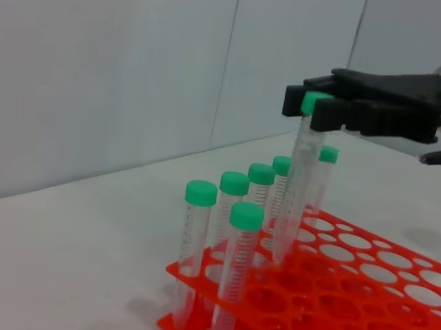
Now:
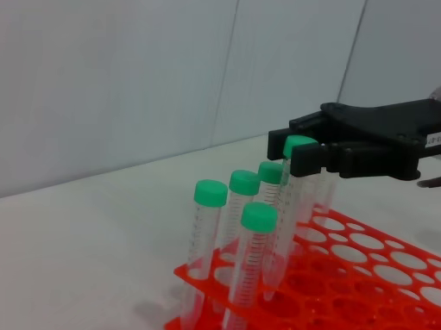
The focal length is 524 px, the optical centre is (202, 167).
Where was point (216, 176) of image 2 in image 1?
[207, 177]
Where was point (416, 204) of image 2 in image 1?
[407, 206]
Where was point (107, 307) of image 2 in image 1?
[101, 303]
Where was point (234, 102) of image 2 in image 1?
[229, 105]
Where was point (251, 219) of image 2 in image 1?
[239, 217]
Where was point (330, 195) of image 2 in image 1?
[319, 196]
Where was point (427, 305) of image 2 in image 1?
[411, 302]
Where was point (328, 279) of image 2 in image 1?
[315, 277]
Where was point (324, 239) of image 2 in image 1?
[313, 238]
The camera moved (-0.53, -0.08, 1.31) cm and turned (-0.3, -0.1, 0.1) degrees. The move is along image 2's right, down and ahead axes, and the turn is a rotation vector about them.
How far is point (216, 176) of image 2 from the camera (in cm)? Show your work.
In image 1: (207, 177)
Lens distortion: small
Corrected for the turn = (207, 177) rotated by (0.3, 0.1, -0.1) degrees = (208, 174)
Disparity in x = 208 - 216 = -8 px, too small to triangulate
Estimated depth ≈ 65.6 cm
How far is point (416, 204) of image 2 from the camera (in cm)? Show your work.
In image 1: (407, 206)
Lens distortion: small
Corrected for the turn = (407, 206) rotated by (0.3, 0.1, -0.1) degrees = (408, 203)
Disparity in x = 408 - 416 = -8 px, too small to triangulate
Estimated depth ≈ 69.3 cm
